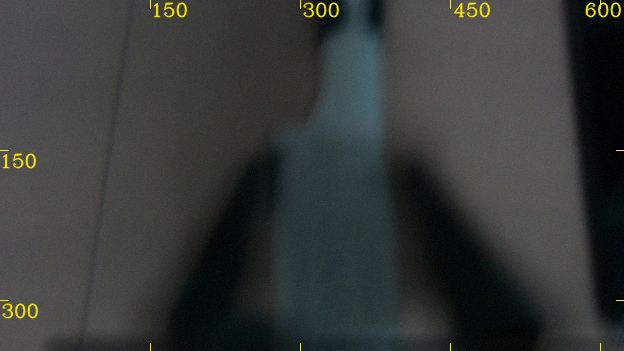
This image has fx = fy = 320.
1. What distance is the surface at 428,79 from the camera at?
14.5 cm
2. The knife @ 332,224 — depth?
11.2 cm
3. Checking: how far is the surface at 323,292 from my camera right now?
10.9 cm
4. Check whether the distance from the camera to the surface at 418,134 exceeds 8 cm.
yes
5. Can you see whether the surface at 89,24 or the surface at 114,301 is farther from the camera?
the surface at 89,24
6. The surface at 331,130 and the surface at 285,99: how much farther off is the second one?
2.1 cm
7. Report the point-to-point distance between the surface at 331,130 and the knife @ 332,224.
3.5 cm
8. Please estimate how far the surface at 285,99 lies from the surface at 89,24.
9.7 cm
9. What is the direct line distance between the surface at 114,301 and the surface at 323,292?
8.2 cm
